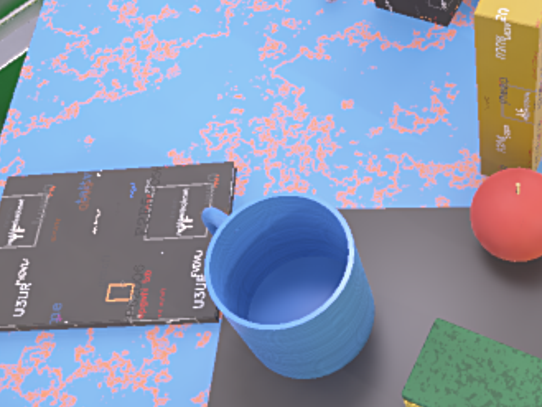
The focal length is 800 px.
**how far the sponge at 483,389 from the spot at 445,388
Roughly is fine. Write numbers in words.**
twenty-three millimetres

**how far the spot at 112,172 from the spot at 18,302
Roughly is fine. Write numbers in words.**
one hundred nineteen millimetres

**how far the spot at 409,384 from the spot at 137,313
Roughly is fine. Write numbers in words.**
two hundred four millimetres

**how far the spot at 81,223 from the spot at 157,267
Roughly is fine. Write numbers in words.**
seventy-eight millimetres

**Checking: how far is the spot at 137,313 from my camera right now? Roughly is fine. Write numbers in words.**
five hundred eighty-two millimetres

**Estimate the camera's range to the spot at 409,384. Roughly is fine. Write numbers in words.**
four hundred eighty-seven millimetres

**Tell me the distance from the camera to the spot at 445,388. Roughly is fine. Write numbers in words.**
four hundred eighty millimetres

